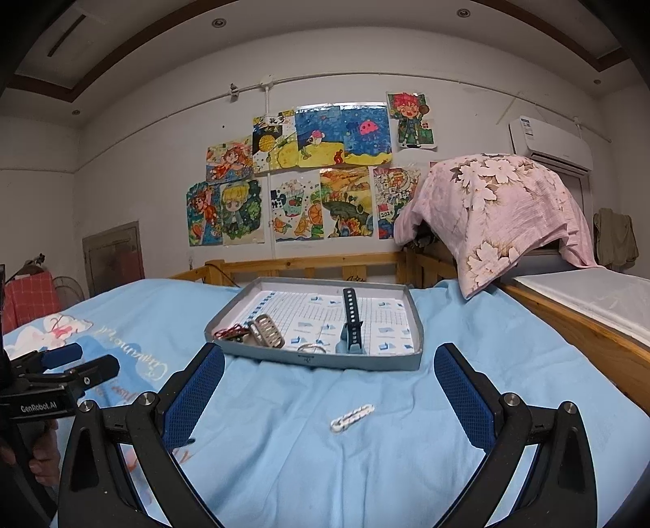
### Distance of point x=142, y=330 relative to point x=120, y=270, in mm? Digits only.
1657

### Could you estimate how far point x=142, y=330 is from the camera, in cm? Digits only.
37.3

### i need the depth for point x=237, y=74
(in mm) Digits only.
1131

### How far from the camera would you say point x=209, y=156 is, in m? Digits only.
1.248

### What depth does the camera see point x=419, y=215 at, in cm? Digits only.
69.7

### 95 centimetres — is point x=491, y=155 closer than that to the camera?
yes

